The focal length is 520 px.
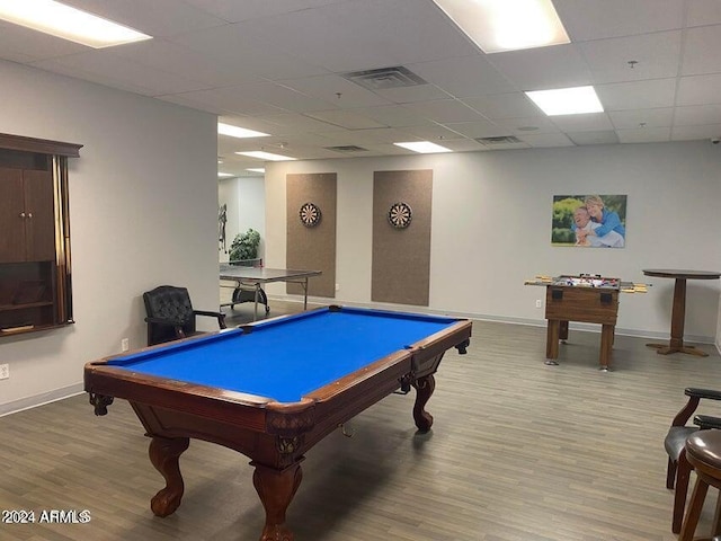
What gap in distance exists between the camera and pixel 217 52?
141 inches

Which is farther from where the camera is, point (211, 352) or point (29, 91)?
point (29, 91)

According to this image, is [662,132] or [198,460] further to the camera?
[662,132]

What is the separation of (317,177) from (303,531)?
25.7 feet

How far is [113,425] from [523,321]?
20.3 ft

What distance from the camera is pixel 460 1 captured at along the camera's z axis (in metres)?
2.84

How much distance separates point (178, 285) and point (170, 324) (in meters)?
0.90

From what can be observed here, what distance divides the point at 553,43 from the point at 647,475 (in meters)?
2.79

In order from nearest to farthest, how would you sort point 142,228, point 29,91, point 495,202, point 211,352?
point 211,352 < point 29,91 < point 142,228 < point 495,202

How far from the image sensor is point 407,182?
29.2 ft

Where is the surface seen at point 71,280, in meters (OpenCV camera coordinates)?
(-2.44, 0.08, 4.36)

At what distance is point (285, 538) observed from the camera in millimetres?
2197

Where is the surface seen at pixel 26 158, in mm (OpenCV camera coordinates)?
(-2619, -879, 4043)

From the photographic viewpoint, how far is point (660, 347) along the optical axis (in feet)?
21.6

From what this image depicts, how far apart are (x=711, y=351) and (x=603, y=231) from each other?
6.84ft

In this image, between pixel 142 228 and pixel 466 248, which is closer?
pixel 142 228

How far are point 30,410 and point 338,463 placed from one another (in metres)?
2.57

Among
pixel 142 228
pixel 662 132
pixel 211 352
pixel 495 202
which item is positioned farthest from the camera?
pixel 495 202

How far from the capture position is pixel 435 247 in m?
8.75

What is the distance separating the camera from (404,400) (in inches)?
179

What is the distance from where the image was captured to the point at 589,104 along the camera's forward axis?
4988 millimetres

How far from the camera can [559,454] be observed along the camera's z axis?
347 cm

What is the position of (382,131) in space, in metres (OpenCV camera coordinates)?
(0.28, -1.78, 6.60)
